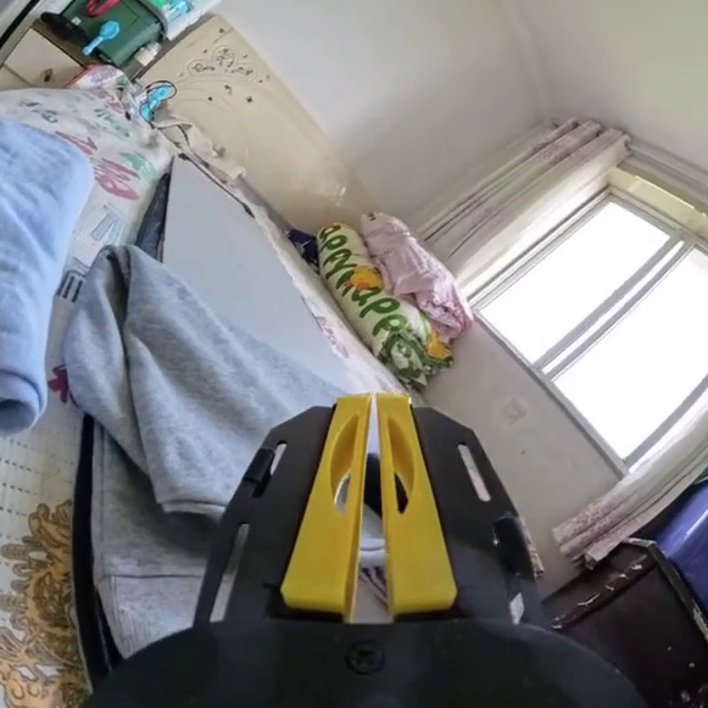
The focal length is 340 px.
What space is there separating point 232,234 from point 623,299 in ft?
8.223

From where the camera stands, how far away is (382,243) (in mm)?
2143

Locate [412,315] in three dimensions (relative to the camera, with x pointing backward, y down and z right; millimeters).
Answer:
(-1816, -213, 312)

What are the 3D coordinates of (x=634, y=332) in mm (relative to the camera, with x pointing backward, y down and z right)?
(-1850, -199, 1908)

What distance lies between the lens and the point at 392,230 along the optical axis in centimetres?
216.5

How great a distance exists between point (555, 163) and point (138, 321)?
10.491 feet

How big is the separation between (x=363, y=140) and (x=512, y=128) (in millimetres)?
1568

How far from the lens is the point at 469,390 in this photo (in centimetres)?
207.4

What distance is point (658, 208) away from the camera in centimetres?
203.8

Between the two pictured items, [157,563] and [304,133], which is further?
[304,133]

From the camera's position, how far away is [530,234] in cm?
241.5

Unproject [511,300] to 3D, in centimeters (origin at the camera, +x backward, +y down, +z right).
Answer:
(-252.6, -44.7, 124.1)

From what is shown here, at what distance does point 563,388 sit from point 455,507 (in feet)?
7.677

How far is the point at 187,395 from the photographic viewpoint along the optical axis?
0.295m

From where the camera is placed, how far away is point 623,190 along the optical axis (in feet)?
7.567

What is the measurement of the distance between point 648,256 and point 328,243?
2.470 m

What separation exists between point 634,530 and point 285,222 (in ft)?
9.384

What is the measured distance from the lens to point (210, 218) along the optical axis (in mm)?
909

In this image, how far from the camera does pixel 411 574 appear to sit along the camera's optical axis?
60 millimetres

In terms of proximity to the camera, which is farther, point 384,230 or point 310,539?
point 384,230

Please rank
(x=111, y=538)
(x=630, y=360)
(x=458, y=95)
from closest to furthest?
(x=111, y=538)
(x=630, y=360)
(x=458, y=95)

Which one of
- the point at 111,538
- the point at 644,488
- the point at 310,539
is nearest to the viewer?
the point at 310,539
